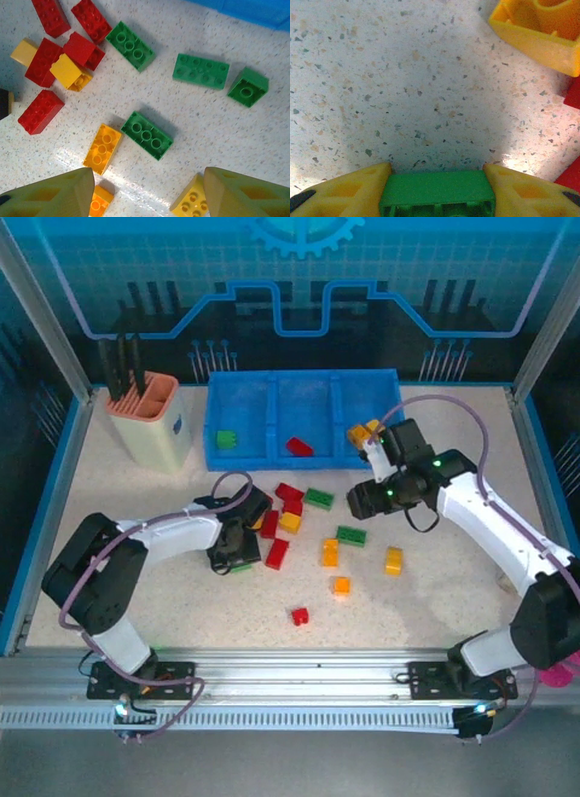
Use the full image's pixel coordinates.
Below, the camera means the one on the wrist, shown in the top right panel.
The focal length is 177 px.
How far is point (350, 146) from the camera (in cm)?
8.8
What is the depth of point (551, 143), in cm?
9.1
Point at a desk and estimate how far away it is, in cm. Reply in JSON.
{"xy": [403, 90], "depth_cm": 8.1}
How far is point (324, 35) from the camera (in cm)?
7.3
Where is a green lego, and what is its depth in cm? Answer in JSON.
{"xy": [436, 192], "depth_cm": 7.6}
